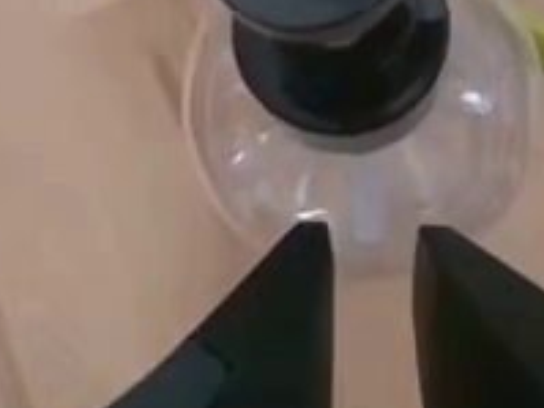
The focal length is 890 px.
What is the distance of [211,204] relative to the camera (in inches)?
11.84

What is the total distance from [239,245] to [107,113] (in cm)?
6.4

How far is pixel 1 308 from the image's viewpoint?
0.312 meters

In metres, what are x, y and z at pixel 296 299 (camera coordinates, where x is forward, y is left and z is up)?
(0.079, -0.002, -0.008)

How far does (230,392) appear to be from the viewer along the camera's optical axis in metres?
0.064

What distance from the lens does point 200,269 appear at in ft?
0.989

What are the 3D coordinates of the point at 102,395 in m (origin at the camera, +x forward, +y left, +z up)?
(0.306, 0.056, -0.063)

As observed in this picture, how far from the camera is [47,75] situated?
0.309 metres

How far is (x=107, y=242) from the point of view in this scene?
30.6 centimetres

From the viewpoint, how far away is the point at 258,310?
0.254 ft

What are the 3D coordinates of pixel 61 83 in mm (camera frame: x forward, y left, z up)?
(309, 73, 42)

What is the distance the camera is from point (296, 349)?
0.070 meters

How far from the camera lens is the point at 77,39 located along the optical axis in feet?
1.011

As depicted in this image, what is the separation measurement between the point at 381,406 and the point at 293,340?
0.229m
